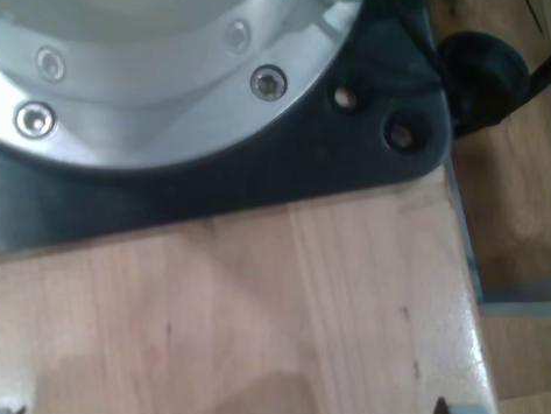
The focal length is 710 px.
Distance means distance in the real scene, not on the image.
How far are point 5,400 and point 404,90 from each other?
0.13 metres

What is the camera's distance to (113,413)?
0.17m

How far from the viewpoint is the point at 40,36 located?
101 millimetres

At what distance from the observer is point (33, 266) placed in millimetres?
172

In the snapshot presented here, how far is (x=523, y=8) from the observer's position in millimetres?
1052

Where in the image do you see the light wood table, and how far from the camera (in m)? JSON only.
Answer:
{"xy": [221, 320], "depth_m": 0.176}

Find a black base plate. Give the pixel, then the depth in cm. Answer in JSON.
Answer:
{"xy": [163, 191], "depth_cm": 15.8}

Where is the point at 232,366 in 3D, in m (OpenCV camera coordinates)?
(-0.011, 0.040, 0.175)

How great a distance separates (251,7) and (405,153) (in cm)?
8.7

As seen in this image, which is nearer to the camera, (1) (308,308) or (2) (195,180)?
(2) (195,180)

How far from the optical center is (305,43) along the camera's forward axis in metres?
0.15

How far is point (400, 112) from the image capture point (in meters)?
0.19

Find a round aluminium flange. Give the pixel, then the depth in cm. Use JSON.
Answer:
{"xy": [152, 110], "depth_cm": 13.5}

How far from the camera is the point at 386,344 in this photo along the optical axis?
180 millimetres

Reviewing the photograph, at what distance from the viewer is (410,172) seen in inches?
7.20

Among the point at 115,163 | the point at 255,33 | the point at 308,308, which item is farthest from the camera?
the point at 308,308

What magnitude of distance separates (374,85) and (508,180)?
2.748ft

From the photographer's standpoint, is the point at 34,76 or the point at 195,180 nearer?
the point at 34,76

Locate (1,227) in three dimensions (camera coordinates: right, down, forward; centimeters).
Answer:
(-6.6, 0.5, 16.9)
